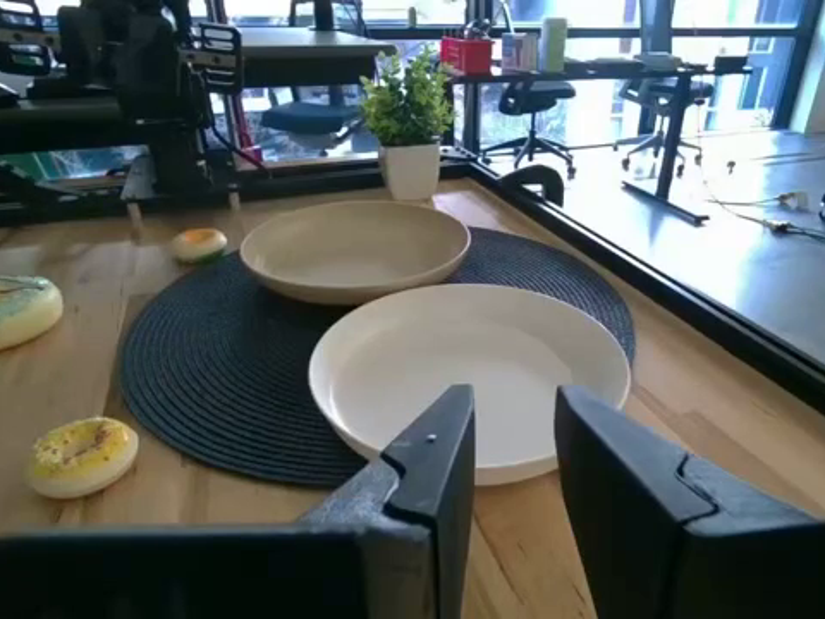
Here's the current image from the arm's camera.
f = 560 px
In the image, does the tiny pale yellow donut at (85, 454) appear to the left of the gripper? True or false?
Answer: True
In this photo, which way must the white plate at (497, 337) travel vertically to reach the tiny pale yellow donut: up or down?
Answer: down
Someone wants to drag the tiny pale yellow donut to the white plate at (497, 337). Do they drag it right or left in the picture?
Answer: right
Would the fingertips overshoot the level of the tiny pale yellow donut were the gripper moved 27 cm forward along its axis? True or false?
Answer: True
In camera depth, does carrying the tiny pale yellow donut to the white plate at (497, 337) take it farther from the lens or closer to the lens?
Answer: farther
